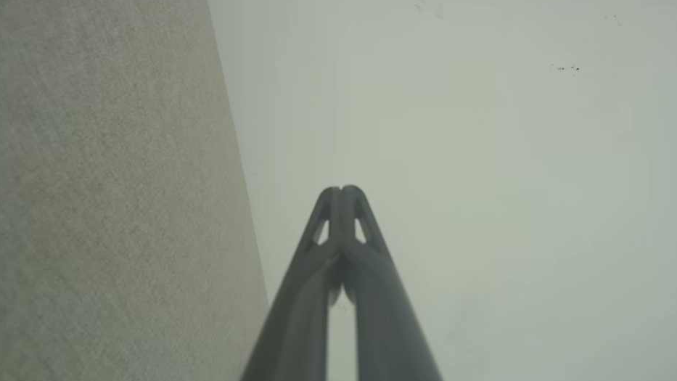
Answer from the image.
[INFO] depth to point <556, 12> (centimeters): 50
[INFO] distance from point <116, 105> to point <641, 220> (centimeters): 91
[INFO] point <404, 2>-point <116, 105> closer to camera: point <116, 105>
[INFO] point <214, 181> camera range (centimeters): 35
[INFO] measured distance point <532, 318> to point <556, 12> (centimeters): 74
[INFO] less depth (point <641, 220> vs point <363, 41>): point <363, 41>
